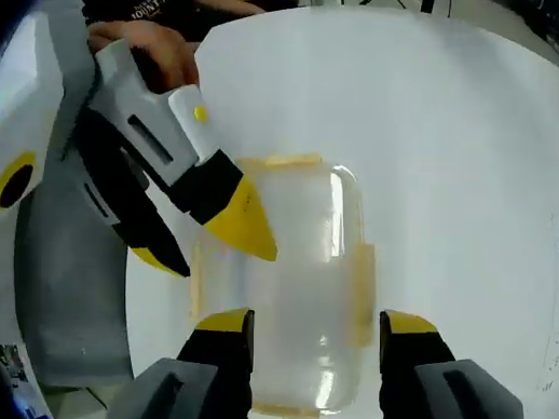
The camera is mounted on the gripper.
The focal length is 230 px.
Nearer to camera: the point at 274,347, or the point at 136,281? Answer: The point at 274,347
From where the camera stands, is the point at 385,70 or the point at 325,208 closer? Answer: The point at 325,208
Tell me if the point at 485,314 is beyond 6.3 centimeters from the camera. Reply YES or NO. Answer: YES
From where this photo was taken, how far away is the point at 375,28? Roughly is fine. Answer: 27 centimeters
